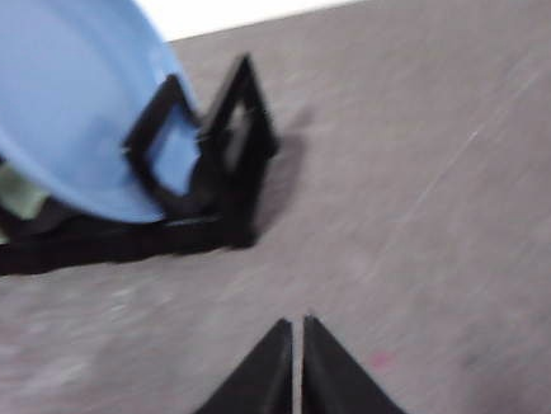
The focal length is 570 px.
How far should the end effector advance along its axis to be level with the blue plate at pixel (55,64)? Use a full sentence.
Ignoring sideways offset, the blue plate at pixel (55,64) is ahead of the fingertips along the approach axis by 10.4 inches.
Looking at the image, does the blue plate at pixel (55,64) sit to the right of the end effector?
No
